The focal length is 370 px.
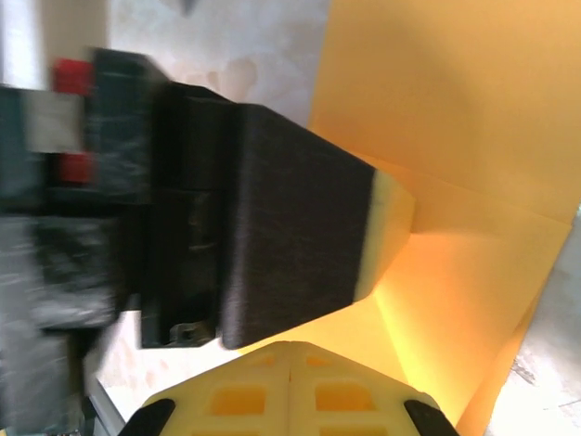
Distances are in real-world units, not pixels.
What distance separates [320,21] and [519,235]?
0.338 ft

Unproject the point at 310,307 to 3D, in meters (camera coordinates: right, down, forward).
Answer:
(0.004, 0.020, 0.082)

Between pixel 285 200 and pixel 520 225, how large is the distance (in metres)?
0.070

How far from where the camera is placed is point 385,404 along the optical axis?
6.1 cm

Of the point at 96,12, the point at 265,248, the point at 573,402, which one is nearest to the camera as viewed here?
the point at 265,248

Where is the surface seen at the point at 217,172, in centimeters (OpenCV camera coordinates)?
(-1.5, -0.9, 7.5)

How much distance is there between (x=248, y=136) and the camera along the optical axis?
7.0 cm

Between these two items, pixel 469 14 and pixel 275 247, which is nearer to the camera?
pixel 275 247

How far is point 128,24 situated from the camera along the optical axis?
23.9 cm

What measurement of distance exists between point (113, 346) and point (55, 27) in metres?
0.289

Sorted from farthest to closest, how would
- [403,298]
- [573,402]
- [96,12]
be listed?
[96,12], [403,298], [573,402]

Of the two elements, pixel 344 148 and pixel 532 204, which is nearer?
pixel 532 204

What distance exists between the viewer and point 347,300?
8.6cm

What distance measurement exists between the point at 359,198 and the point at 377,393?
40 millimetres

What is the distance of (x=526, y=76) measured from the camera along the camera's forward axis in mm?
97

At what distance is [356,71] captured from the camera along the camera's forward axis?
0.429 ft

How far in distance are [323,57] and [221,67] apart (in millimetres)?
63

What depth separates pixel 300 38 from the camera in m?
0.146

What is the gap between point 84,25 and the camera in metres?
0.285

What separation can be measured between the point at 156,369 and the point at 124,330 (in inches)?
2.05

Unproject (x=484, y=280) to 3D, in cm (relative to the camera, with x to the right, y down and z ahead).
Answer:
(5.7, 1.9, 10.7)

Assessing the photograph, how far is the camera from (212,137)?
0.074 metres

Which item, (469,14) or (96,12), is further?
(96,12)
